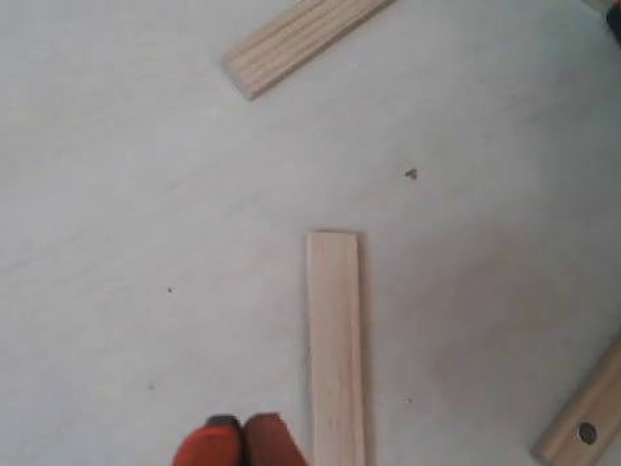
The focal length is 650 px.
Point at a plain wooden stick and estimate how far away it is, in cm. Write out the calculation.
Pixel: (330, 252)
Edges: (310, 385), (361, 383)
Size in pixels = sqrt((361 - 310)^2 + (385 - 383)^2) = 51 px
True size: about 1.8 cm
Depth = focal length * true size / size in pixels = 650 * 1.8 / 51 = 22.9 cm
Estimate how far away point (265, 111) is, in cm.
23.4
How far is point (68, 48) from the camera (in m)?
0.224
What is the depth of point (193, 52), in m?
0.233
